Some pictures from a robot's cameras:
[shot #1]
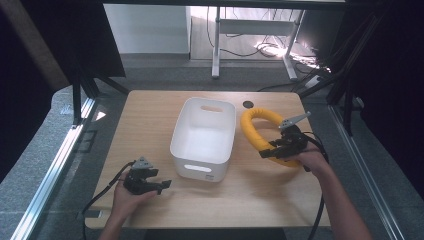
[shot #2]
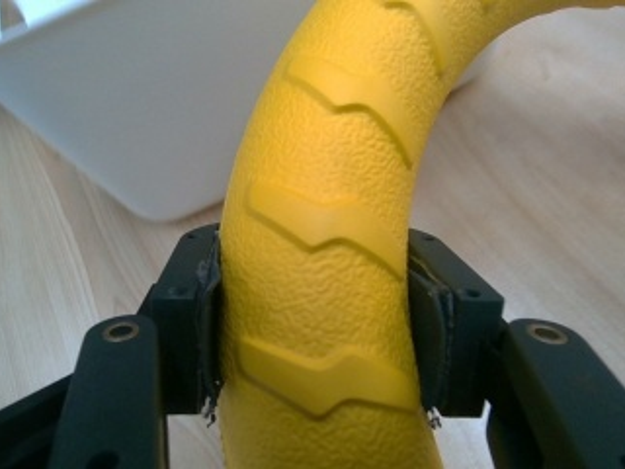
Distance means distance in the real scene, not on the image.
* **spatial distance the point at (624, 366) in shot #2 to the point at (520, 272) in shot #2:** 53 mm
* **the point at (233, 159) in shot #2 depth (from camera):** 224 mm
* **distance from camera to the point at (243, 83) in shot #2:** 184 mm
